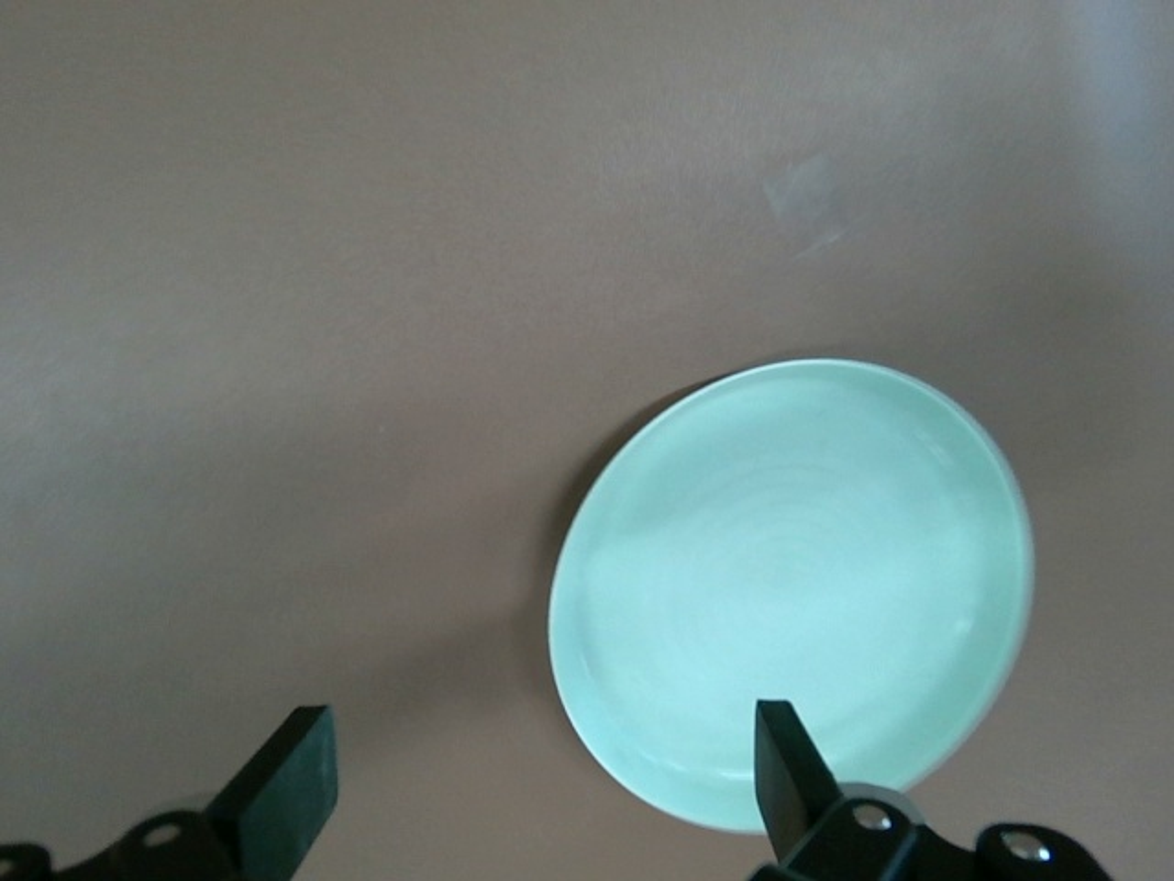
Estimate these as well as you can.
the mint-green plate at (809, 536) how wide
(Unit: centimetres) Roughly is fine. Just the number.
19
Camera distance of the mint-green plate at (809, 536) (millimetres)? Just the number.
268
